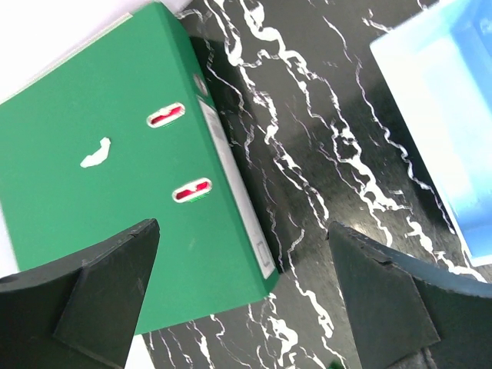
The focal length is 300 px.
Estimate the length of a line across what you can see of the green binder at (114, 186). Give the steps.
True size ≈ 28.5 cm
Opposite edges: (6, 228), (227, 143)
Size in the image = sqrt((227 - 6)^2 + (228 - 143)^2) = 237 px
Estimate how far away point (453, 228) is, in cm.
26.0
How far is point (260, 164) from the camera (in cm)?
34.2
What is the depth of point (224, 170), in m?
0.29
